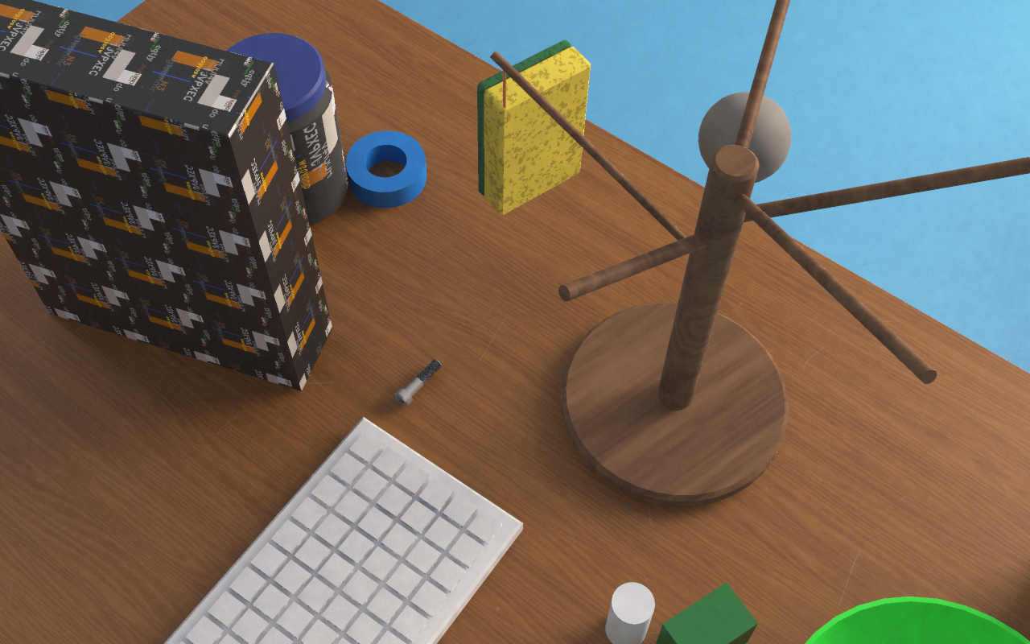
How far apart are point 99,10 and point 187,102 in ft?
4.750

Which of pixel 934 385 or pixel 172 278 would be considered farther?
pixel 934 385

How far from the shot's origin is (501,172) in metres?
0.737

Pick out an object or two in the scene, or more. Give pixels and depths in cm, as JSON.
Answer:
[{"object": "bolt", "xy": [417, 383], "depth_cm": 81.3}, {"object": "cylinder", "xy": [629, 613], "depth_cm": 69.1}]

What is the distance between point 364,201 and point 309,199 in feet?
0.180

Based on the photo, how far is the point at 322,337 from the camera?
831mm

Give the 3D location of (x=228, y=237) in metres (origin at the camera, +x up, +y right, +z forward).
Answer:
(0.048, -0.163, 0.681)

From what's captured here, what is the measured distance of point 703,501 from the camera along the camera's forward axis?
772 millimetres

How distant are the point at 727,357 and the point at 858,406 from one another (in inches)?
3.75

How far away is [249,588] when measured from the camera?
72.8 centimetres

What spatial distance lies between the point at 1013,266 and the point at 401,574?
122.7 centimetres

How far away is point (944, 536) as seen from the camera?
0.769 meters

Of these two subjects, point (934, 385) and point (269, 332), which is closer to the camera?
point (269, 332)

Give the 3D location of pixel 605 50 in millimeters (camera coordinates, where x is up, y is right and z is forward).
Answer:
(426, 142, 1880)

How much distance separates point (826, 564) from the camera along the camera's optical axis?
758 mm

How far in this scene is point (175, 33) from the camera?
3.282ft

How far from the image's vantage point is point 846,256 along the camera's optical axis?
1673 mm

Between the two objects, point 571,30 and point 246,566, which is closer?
point 246,566
